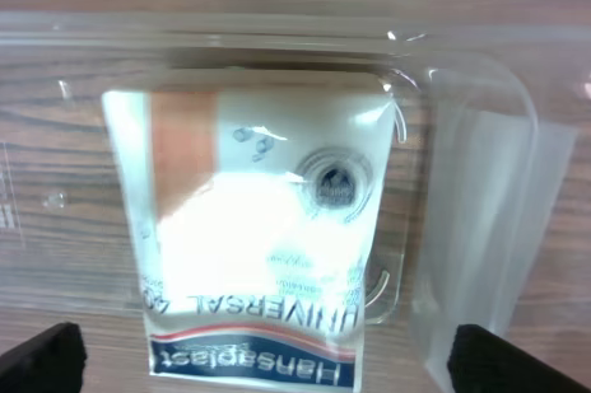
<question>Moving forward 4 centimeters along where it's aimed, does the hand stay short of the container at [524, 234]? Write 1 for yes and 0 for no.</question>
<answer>1</answer>
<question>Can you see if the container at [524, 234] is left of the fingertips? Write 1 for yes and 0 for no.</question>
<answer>0</answer>
